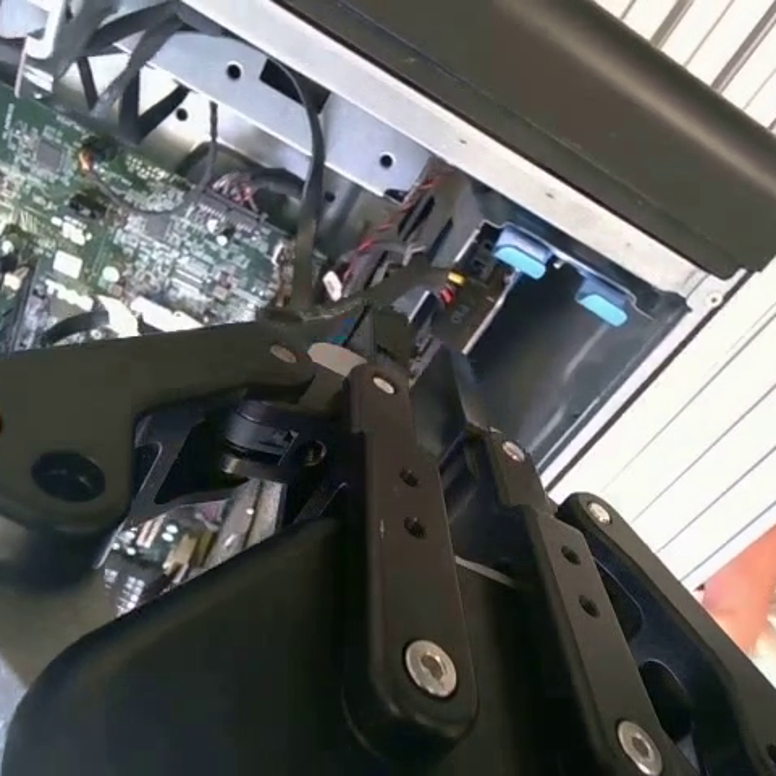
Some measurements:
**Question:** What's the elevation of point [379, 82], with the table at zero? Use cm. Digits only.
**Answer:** 16.5

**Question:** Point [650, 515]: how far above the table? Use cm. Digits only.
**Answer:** 0.0

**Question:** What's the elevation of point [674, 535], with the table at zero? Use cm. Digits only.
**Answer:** 0.0

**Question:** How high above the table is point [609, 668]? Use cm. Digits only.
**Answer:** 29.4

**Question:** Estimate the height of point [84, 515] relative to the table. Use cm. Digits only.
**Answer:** 29.0

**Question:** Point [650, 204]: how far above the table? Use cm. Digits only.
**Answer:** 16.7

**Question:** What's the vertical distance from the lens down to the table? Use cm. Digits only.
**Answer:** 33.7

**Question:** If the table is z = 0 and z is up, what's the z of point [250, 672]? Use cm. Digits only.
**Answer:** 30.0

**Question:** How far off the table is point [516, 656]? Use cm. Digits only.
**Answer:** 28.9

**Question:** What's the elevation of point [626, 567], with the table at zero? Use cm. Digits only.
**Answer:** 26.7

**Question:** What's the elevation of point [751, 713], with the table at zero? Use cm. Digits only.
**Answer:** 29.3

